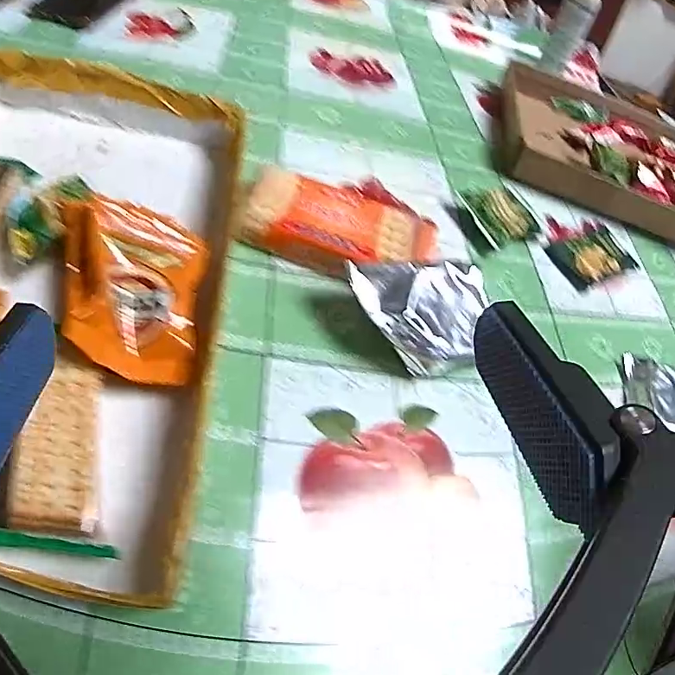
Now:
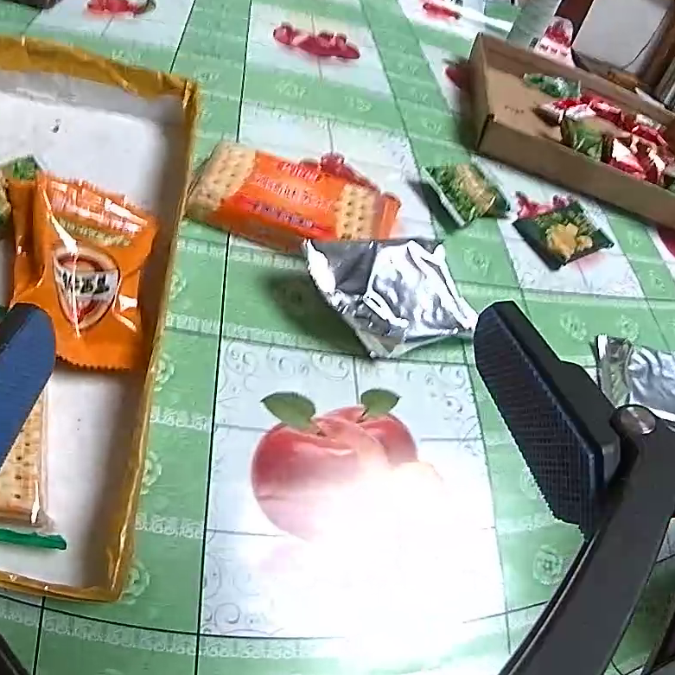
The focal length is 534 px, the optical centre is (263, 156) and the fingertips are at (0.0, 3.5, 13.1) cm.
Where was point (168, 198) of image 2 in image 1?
[215, 220]
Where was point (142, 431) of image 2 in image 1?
[193, 445]
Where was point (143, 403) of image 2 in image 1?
[194, 417]
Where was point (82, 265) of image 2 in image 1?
[136, 284]
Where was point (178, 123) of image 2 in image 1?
[222, 146]
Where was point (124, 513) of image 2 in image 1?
[176, 524]
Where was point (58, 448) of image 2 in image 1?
[111, 460]
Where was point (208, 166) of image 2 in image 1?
[254, 190]
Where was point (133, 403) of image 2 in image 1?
[185, 417]
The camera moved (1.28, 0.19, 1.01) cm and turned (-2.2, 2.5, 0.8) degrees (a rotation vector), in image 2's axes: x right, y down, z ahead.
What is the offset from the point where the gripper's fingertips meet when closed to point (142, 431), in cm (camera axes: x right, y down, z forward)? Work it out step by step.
Same point in image 1: (193, 445)
Lens distortion: too large to triangulate
Depth ~ 17.2 cm
Right of the camera ~ -4.4 cm
Down from the camera ~ 10.0 cm
From the fingertips = (right, down, depth) - fingertips = (-4.4, 10.0, 17.2) - (0.0, 3.5, 13.1) = (-4.4, 6.5, 4.1) cm
Between the fingers? no
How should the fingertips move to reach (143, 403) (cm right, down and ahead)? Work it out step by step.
Same point in image 1: (194, 417)
Lens distortion: too large to triangulate
Depth ~ 18.7 cm
Right of the camera ~ -4.6 cm
Down from the camera ~ 9.5 cm
From the fingertips = (right, down, depth) - fingertips = (-4.6, 9.5, 18.7) - (0.0, 3.5, 13.1) = (-4.6, 6.0, 5.6) cm
Between the fingers? no
